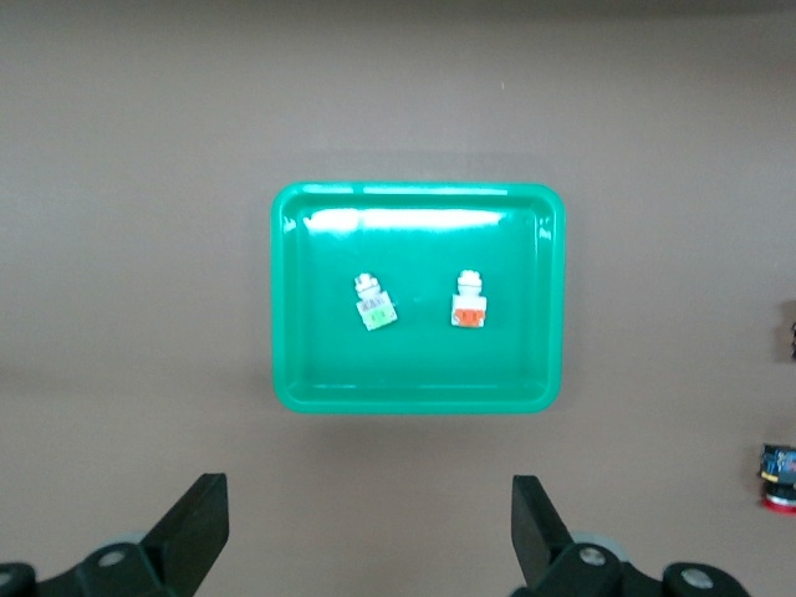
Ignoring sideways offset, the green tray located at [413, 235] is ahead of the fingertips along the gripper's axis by 16 in.
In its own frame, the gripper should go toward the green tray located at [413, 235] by 1 in to the right and 4 in up.
